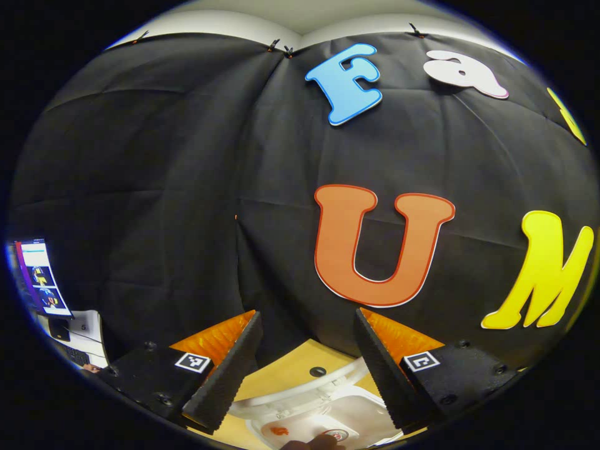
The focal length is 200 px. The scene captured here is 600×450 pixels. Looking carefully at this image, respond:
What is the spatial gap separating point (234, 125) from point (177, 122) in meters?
0.190

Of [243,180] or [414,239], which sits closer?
[414,239]

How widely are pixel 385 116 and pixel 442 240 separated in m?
0.338

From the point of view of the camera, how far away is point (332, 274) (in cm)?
44.2

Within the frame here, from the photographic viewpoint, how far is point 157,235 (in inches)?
18.63

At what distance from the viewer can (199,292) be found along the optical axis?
1.880ft

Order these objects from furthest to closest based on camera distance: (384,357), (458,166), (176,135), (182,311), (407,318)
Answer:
(182,311) → (176,135) → (407,318) → (458,166) → (384,357)

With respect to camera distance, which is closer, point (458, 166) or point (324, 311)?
point (458, 166)

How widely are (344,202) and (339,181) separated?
57mm

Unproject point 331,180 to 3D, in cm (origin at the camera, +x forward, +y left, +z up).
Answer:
(45.3, -7.3, 11.8)

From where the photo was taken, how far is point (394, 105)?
0.357 meters

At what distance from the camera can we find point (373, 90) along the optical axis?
0.377m

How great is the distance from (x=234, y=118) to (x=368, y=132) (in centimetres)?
41.9

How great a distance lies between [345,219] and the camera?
16.93 inches

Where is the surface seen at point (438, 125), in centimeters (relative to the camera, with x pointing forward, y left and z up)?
(30.3, -29.2, 24.8)

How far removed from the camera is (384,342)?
84mm

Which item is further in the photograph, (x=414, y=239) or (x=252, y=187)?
(x=252, y=187)

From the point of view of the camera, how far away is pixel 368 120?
0.398m

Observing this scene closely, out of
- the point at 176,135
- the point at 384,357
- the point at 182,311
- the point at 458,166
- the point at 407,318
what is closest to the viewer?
the point at 384,357

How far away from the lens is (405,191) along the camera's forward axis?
1.167 feet

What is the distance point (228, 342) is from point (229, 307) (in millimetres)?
627

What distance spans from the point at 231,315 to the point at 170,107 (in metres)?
0.808

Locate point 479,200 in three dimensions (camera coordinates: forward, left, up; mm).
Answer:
(262, -338, 56)
